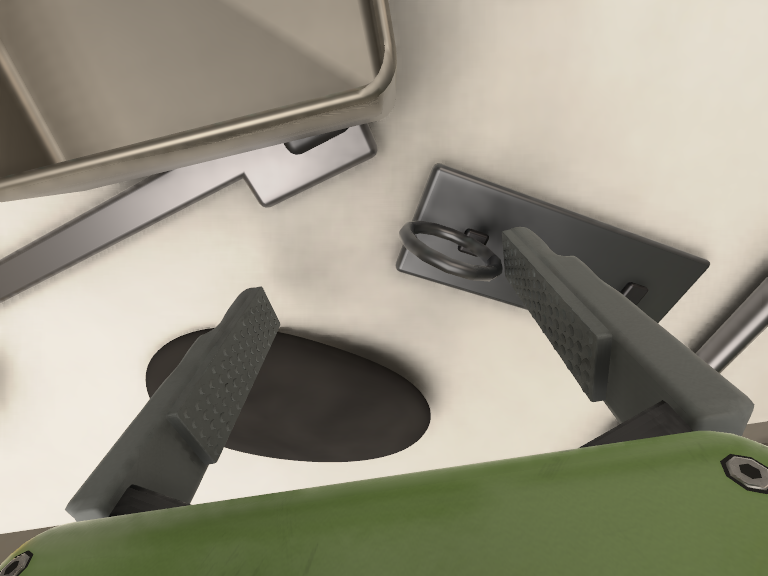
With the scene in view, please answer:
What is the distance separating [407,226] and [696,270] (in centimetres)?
15.1

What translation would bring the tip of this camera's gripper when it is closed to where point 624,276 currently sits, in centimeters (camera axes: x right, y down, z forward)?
(12.2, -0.3, 2.2)

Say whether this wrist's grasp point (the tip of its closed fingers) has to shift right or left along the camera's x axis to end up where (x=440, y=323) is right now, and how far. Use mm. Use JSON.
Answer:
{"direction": "right", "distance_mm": 33}

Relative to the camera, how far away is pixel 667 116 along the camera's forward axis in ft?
0.458

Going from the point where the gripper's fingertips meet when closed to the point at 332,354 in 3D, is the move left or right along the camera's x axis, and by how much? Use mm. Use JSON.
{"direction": "left", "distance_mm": 28}

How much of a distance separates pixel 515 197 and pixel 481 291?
0.049 meters

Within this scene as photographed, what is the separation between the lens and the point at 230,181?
146mm

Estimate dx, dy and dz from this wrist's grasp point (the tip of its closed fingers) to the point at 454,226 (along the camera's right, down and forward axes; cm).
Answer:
(3.4, -2.6, 0.9)

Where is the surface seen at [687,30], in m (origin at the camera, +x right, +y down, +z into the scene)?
(0.115, -0.097, 0.125)

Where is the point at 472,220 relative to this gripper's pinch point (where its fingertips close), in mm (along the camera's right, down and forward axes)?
(42, -28, 8)

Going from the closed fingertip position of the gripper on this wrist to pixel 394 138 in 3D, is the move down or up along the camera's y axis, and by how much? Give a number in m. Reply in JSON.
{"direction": "up", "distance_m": 0.062}

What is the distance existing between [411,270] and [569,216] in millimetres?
77

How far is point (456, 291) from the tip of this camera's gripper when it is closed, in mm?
54

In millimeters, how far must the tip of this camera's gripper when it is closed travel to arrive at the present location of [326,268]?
42

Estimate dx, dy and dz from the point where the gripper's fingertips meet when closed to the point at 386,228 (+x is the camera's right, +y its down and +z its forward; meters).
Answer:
(0.002, -0.027, 0.018)

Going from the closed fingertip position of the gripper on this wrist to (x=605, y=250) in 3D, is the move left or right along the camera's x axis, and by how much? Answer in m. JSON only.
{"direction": "right", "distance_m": 0.108}

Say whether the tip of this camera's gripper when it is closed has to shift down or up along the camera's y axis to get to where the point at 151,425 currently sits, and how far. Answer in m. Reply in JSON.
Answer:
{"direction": "down", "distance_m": 0.038}

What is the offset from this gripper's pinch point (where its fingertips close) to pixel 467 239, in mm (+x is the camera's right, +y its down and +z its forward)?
(39, -19, 6)

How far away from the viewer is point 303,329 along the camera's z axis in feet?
0.639

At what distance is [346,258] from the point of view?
17.2 cm
